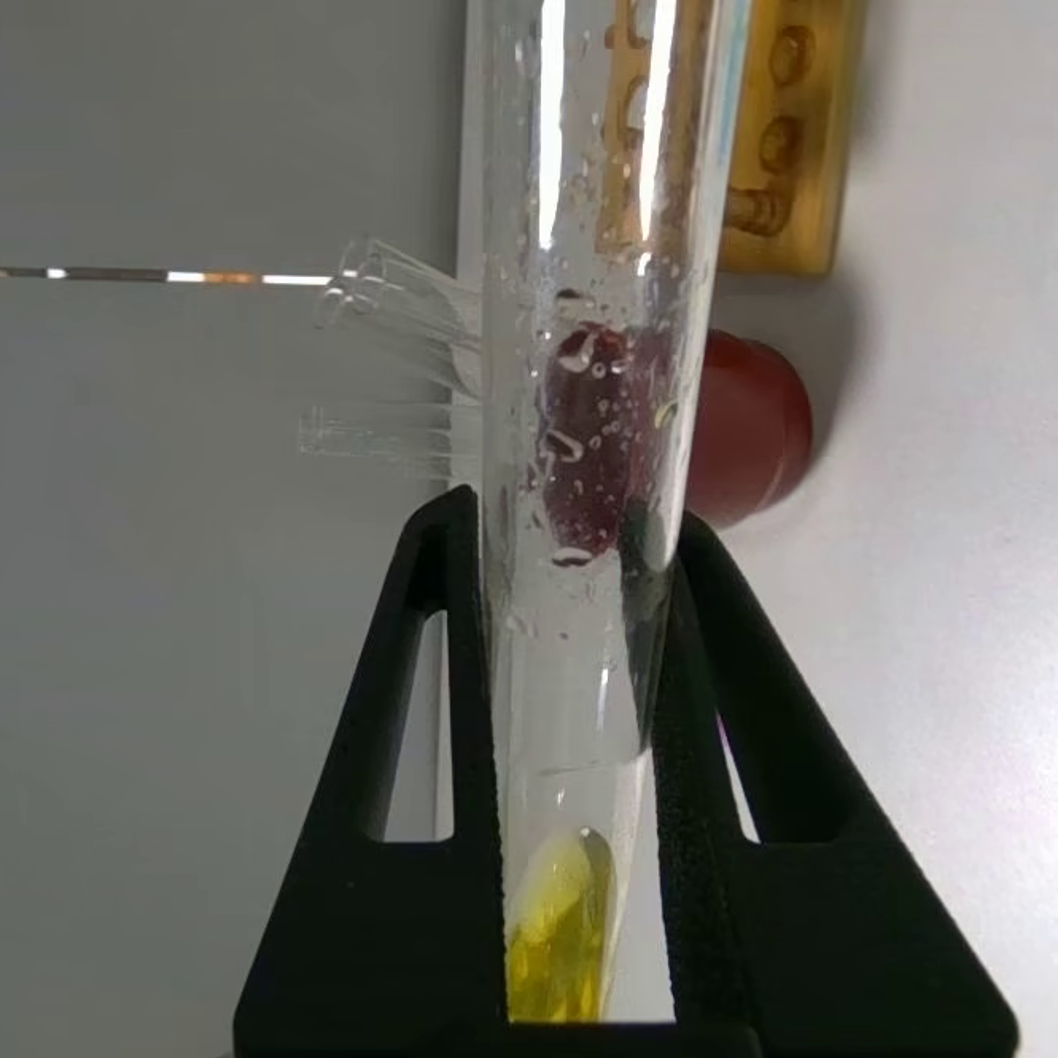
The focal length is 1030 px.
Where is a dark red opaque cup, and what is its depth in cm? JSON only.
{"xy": [756, 425], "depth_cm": 36.2}
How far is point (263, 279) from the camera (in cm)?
47.4
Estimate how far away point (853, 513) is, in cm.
38.0
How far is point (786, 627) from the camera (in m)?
0.411
